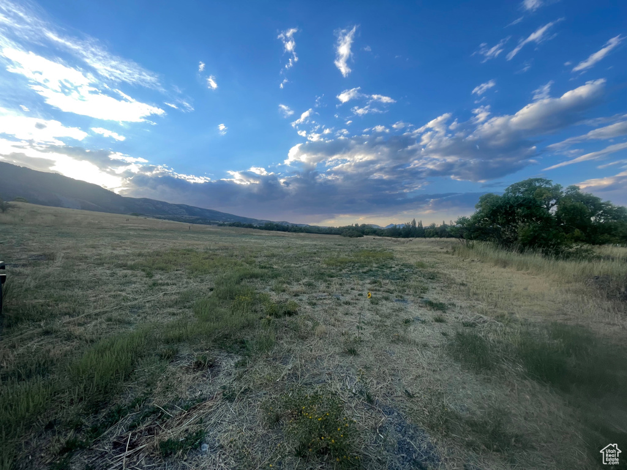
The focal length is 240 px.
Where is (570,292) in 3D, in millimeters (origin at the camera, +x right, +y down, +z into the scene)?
(8730, 1962, 8078)

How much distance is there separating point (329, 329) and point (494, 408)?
3304 mm

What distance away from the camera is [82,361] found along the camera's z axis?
3590mm

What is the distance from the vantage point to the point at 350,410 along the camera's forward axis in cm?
319

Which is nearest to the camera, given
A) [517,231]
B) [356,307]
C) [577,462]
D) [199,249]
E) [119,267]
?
[577,462]

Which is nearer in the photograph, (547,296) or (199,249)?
(547,296)

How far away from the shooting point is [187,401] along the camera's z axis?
3264mm

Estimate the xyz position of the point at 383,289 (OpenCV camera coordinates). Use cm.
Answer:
(292, 225, 991)

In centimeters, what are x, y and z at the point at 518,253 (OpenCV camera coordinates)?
(1277, 116, 1486)

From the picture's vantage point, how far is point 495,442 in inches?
105

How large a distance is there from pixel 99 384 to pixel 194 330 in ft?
6.04

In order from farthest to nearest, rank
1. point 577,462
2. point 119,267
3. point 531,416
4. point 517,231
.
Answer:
point 517,231 → point 119,267 → point 531,416 → point 577,462

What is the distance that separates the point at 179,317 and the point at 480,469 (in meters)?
6.38

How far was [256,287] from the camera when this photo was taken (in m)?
9.47

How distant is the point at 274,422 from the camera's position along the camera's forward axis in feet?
9.62

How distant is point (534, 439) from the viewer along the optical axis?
2.74 meters

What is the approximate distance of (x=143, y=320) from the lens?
19.2 ft

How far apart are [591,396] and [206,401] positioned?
523 centimetres

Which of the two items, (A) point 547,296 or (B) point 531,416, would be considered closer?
(B) point 531,416

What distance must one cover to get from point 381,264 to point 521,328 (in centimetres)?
1203

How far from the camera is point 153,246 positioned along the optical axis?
20.8 m

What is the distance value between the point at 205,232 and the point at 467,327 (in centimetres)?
5326

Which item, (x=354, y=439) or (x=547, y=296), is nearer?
(x=354, y=439)
